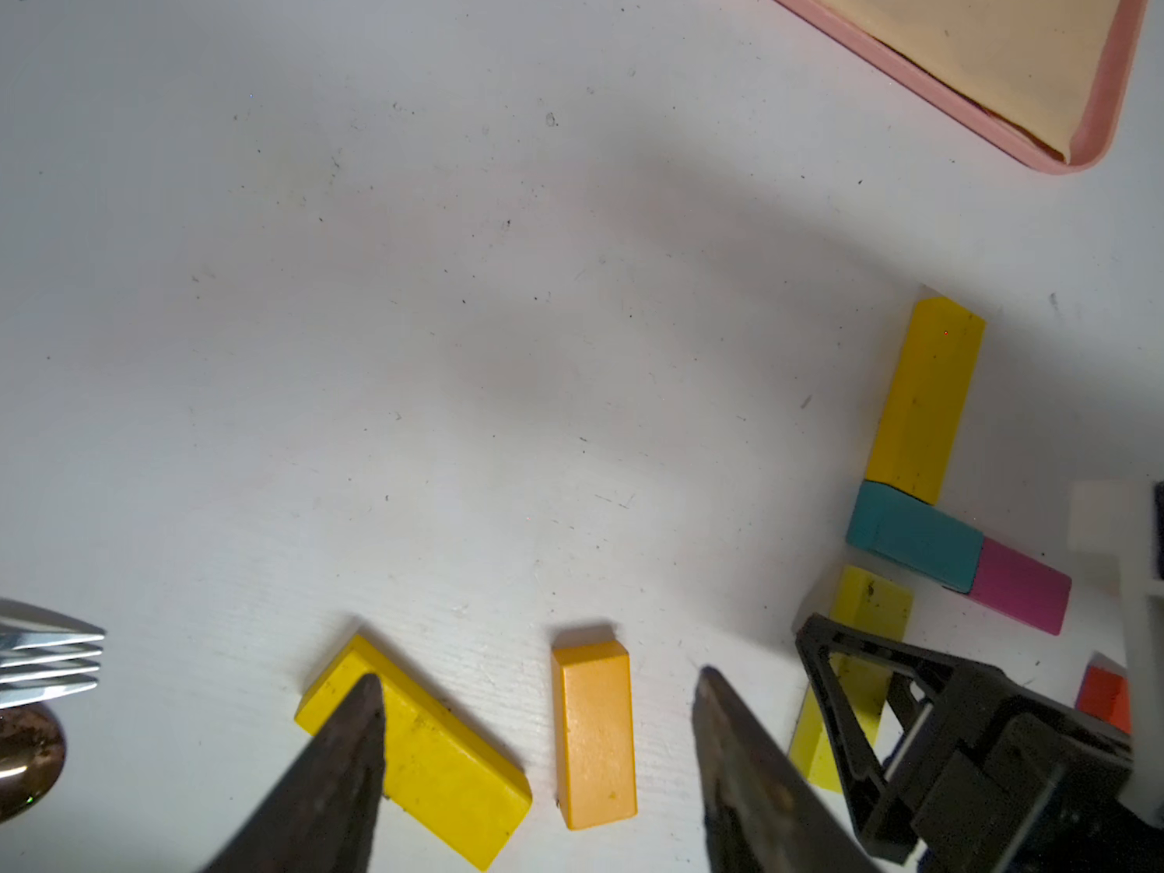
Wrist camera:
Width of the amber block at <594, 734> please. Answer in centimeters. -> Approximately 3.1 cm.
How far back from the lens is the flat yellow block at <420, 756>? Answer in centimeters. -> I'd estimate 18.9 cm.
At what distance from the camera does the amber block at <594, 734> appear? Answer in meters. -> 0.204 m, roughly.
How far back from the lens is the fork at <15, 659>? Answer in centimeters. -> Looks like 17.3 cm.
